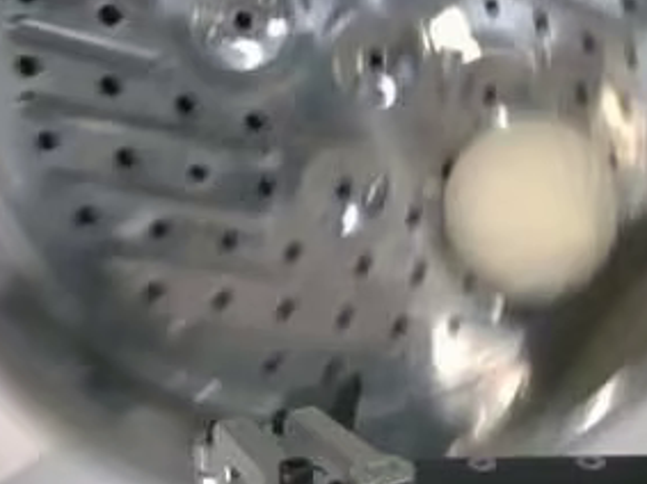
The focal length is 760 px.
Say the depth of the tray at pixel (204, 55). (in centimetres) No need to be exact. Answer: About 28 cm
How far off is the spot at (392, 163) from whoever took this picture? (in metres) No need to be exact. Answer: About 0.31 m
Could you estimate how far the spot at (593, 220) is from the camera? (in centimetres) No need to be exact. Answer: About 28 cm
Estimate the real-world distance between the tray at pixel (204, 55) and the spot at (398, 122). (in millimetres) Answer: About 77 mm
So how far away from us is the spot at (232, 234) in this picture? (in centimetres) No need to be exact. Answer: About 30 cm
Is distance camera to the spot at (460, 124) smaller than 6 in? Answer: No
